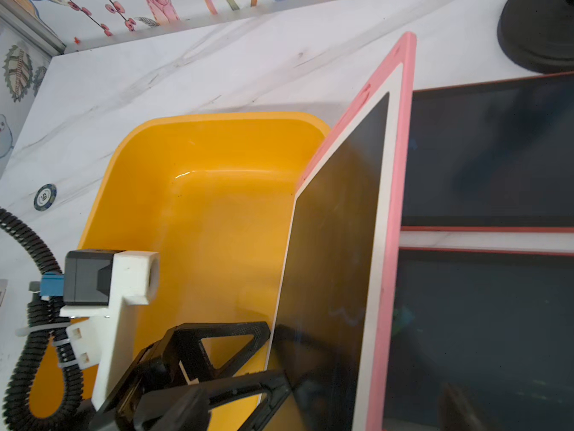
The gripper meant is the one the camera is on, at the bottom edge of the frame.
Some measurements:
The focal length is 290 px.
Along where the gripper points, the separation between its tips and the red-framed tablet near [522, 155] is 203 mm.
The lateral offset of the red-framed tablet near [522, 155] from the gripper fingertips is 181 mm right.
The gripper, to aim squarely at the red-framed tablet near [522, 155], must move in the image up.
